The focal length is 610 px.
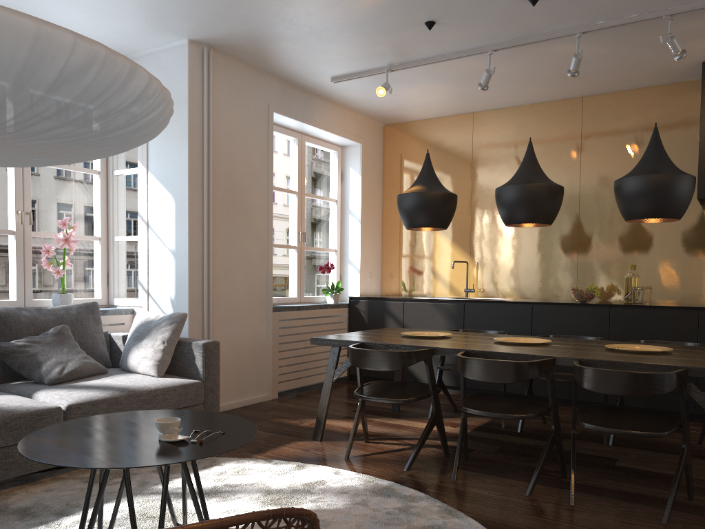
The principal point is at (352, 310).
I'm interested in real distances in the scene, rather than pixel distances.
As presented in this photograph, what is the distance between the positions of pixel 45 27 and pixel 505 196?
111 inches

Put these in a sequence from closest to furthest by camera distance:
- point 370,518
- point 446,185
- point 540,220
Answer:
point 370,518 → point 540,220 → point 446,185

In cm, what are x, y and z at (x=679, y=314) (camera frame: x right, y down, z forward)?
(251, 3, 467)

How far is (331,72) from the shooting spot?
5096mm

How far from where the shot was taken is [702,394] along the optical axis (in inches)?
113

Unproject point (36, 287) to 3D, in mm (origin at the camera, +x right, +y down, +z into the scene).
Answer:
(-24814, -1786, 47858)

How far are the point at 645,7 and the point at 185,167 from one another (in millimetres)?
3252

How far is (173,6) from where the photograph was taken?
3.89 meters

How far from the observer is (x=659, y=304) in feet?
16.7

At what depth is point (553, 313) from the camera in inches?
204

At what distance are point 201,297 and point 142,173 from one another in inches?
42.7

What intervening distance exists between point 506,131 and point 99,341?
4.27 m

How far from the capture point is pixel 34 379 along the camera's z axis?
11.5ft

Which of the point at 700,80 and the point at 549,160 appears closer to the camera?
the point at 700,80

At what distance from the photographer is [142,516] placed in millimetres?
2686

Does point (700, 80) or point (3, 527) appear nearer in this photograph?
point (3, 527)

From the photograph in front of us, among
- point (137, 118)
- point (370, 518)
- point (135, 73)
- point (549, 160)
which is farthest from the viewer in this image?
point (549, 160)

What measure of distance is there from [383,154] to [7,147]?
5334 mm

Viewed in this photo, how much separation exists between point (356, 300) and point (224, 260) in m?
1.81

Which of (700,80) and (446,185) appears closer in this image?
(700,80)

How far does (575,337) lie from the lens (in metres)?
4.49

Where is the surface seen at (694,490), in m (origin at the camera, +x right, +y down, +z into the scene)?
(1.76, 0.93, 3.13)

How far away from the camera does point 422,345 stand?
360 centimetres
